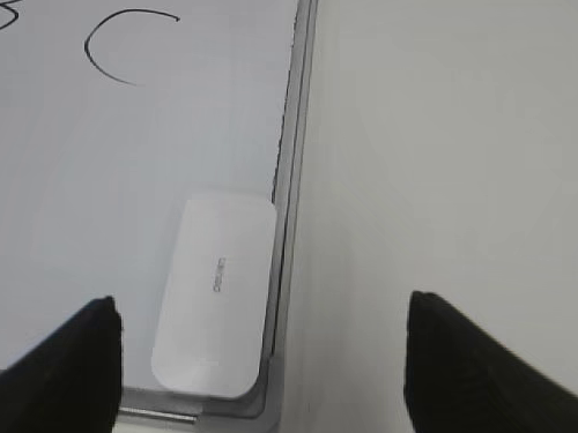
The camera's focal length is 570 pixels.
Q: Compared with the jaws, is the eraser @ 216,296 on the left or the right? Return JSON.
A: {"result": "left"}
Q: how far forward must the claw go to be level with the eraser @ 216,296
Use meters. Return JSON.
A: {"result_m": 0.202}
